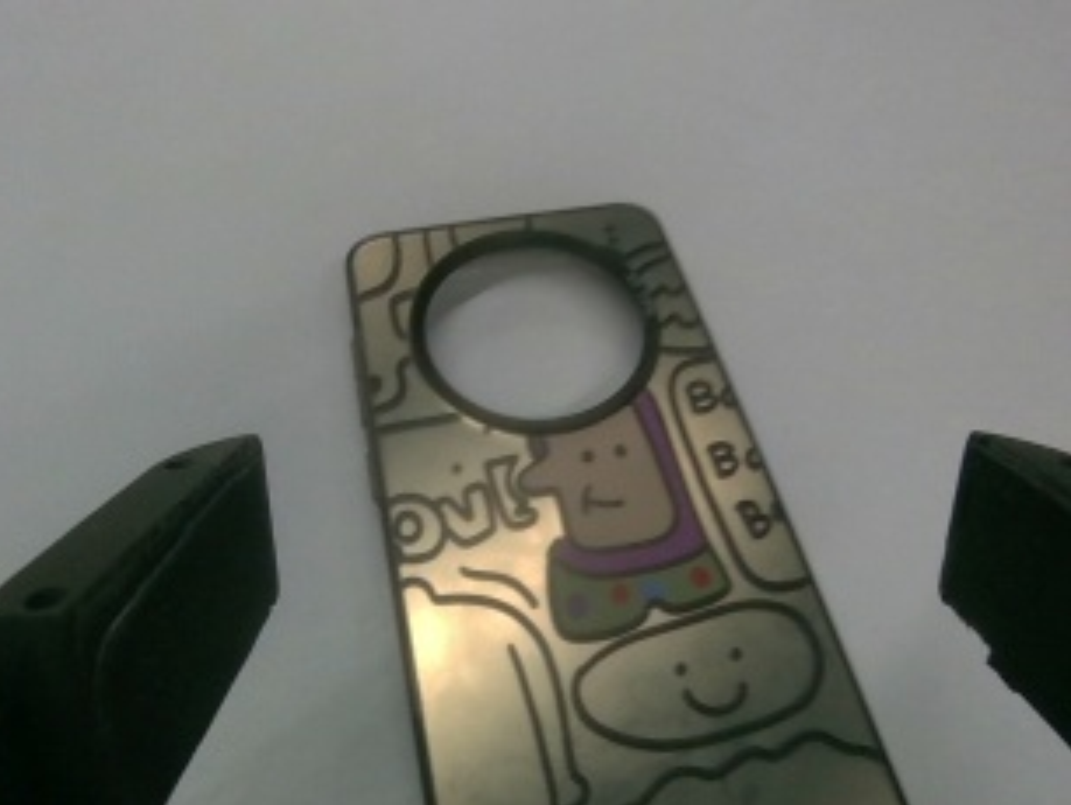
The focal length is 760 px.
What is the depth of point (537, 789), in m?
0.126
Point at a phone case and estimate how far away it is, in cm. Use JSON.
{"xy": [638, 705], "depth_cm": 13.3}
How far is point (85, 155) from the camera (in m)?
0.208
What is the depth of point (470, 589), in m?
0.141
